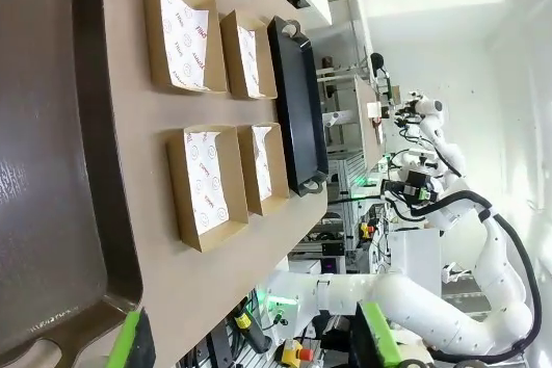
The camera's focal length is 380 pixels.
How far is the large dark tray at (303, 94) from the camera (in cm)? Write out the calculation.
True size: about 41.5 cm
Edges: (287, 22), (309, 191)
Size in the image = sqrt((309 - 287)^2 + (191 - 22)^2) = 170 px
Depth = focal length * true size / size in the image = 380 * 41.5 / 170 = 92.8 cm
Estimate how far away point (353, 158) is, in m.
2.872
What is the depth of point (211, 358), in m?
0.735
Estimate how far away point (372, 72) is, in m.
3.364
